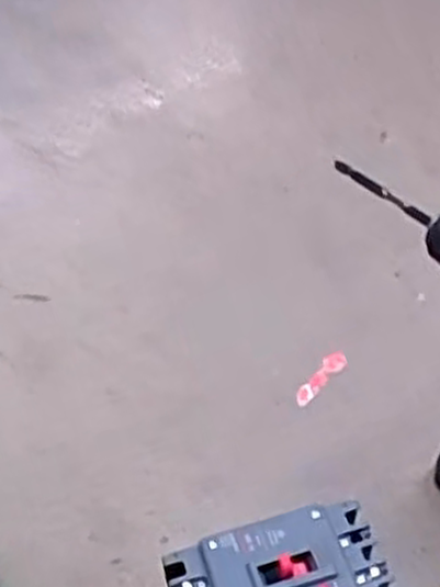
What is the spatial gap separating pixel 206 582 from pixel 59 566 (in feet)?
0.403

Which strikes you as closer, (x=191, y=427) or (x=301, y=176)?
(x=191, y=427)

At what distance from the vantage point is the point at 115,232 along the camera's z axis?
81.9 cm

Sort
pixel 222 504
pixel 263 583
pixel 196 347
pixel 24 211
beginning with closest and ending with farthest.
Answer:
1. pixel 263 583
2. pixel 222 504
3. pixel 196 347
4. pixel 24 211

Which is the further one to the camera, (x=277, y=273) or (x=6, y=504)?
(x=277, y=273)

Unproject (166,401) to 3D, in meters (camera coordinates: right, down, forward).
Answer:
(-0.043, 0.084, 0.682)

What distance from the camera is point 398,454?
0.648 metres

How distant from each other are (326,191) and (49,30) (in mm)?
443

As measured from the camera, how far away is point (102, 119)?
900 millimetres

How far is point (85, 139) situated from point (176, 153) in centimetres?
9.3

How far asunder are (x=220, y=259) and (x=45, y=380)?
0.648ft

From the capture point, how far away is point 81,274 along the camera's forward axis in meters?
0.775

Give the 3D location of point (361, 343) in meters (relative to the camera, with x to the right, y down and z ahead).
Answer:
(0.114, 0.041, 0.718)

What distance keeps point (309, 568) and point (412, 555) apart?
10.4cm

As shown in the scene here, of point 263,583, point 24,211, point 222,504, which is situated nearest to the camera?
point 263,583

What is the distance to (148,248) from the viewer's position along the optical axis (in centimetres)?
80.3

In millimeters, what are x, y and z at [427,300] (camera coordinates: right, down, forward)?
(172, 6, 741)

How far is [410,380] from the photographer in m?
0.695

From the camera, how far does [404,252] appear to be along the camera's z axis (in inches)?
30.33

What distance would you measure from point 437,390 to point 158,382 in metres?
0.216

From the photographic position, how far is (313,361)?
2.322 ft

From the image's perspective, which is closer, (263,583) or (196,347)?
(263,583)

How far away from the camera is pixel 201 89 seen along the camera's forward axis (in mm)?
949
